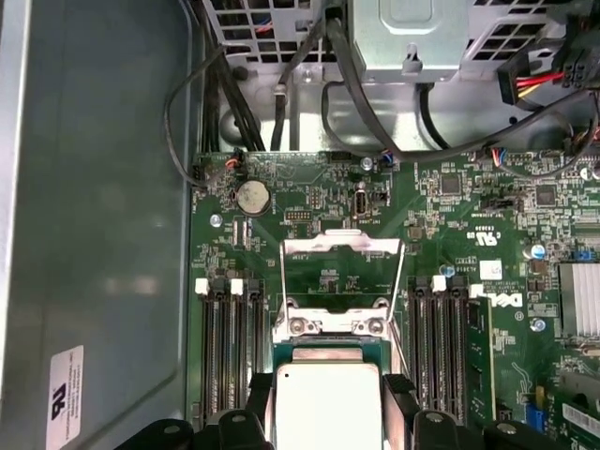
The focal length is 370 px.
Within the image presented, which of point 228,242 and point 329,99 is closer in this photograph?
point 228,242

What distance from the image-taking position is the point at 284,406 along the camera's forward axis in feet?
0.477

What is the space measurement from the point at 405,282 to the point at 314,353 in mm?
93

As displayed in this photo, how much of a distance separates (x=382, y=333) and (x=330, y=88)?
16.3 centimetres

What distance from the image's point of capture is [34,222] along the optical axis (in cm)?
10.1

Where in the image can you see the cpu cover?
[342,239]

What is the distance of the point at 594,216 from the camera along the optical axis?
0.737 ft

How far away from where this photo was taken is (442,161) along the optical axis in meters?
0.232

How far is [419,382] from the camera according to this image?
216mm

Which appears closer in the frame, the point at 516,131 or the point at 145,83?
the point at 145,83

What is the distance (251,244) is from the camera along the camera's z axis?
231mm

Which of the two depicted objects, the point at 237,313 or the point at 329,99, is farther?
the point at 329,99

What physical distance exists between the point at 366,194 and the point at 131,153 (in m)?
0.126

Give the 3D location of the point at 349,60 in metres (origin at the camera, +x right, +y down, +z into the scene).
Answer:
(0.022, -0.075, 0.162)

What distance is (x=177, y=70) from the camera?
21.6 centimetres

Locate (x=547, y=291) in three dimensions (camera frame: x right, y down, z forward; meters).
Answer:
(0.150, 0.037, 0.222)

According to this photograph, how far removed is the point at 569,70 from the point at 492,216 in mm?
97

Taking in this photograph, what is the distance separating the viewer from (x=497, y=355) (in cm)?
22.0
